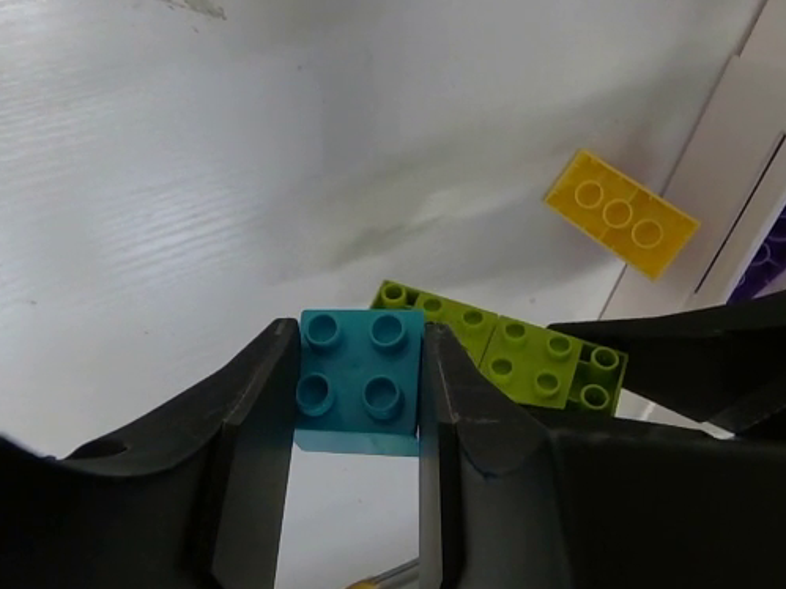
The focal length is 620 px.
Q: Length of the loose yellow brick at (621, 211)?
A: 65 mm
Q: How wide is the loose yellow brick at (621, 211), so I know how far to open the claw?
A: 31 mm
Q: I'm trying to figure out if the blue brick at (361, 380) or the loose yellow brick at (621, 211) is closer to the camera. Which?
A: the blue brick
